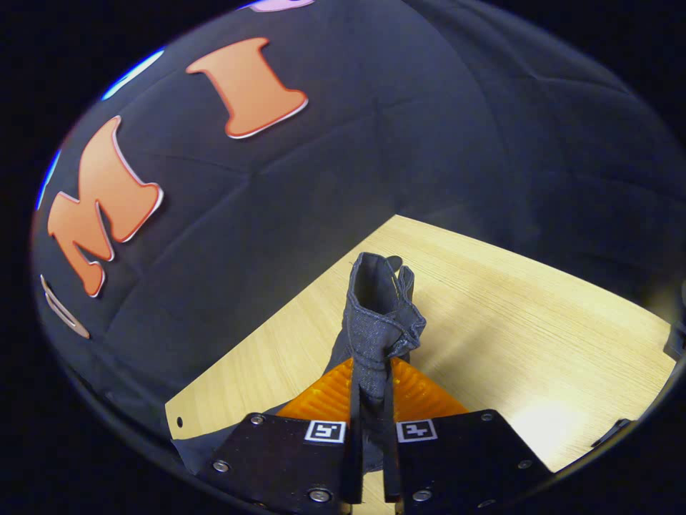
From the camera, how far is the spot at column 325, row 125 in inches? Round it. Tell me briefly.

16 in.

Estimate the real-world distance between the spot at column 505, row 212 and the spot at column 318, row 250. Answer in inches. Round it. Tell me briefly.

Roughly 21 in.

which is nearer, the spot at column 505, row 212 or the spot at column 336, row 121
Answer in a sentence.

The spot at column 336, row 121 is closer.

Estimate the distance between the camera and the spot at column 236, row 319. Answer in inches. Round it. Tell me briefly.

Approximately 22 in.

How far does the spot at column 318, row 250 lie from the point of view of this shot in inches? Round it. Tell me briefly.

Looks like 23 in.

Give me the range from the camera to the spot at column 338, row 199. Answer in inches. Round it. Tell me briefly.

Maybe 21 in.

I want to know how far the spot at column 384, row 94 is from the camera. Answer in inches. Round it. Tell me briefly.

Around 17 in.

